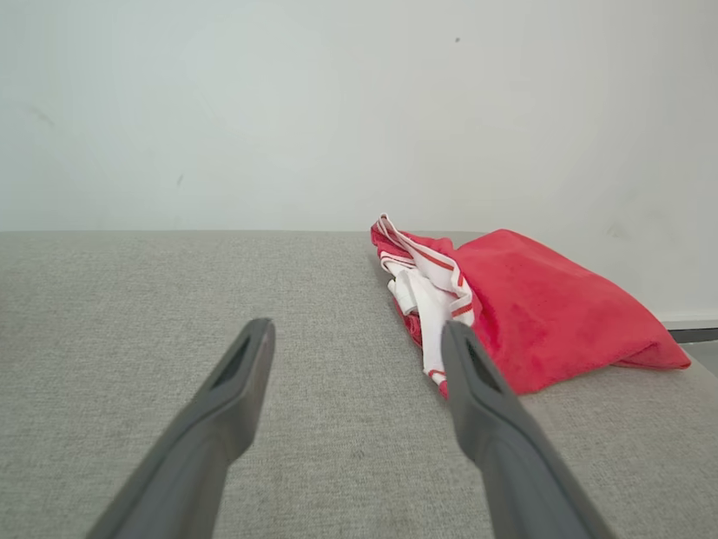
Estimate the camera's range to pixel (511, 357). Reply in plain English. 252 mm, roughly.
What distance separates pixel (531, 140) from the camera? Reply in plain English. 639 mm from the camera.
Find the depth of pixel (344, 291). Reply in plain English. It's roughly 333 mm from the lens.
What depth would a depth sensor at the camera report for pixel (57, 142)? Reply in plain English. Maybe 557 mm.
